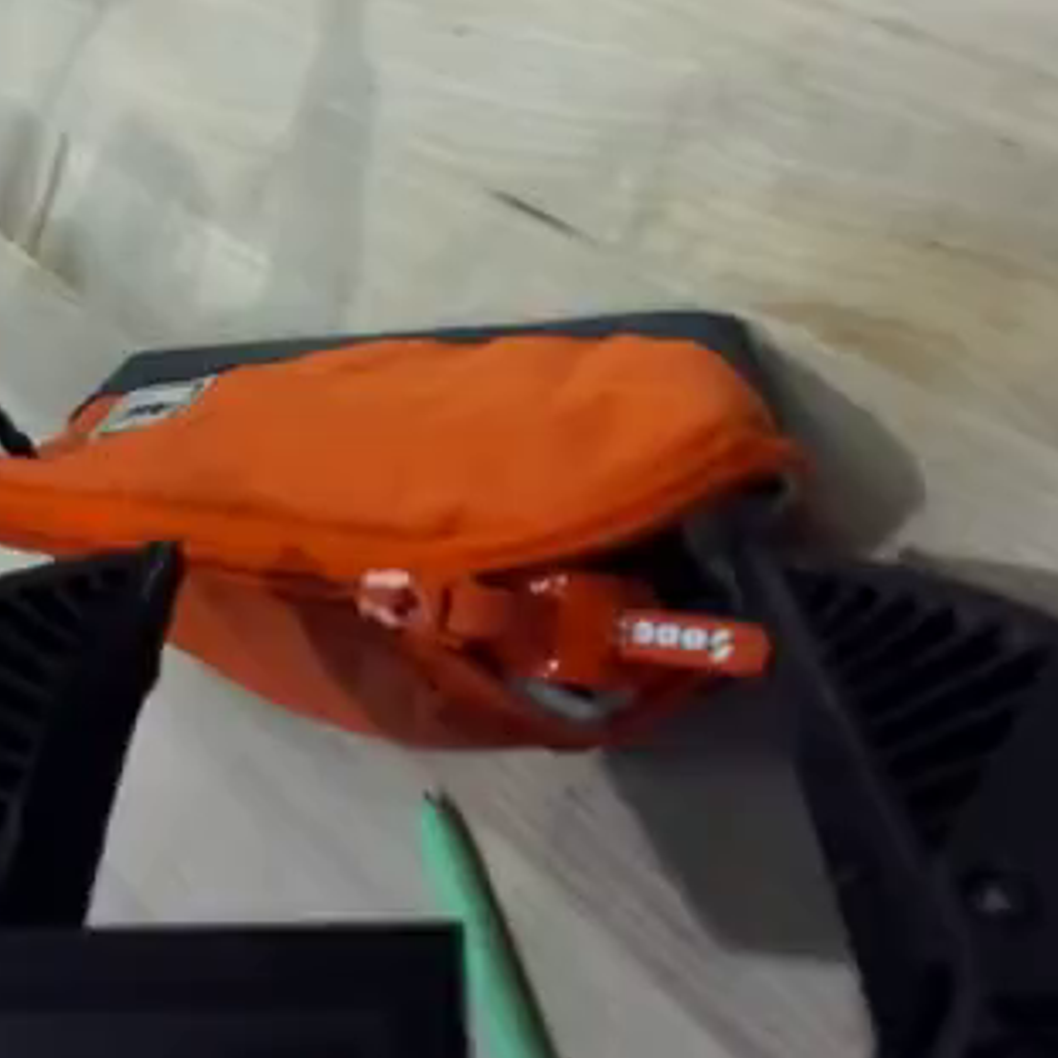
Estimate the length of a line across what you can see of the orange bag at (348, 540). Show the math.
Real span: about 8.3 cm
Edges: (344, 724), (353, 343)
Apparent span = sqrt((353 - 344)^2 + (724 - 343)^2) = 381 px
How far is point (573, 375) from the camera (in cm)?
23.1
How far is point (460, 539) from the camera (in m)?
0.208
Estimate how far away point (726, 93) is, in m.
0.274
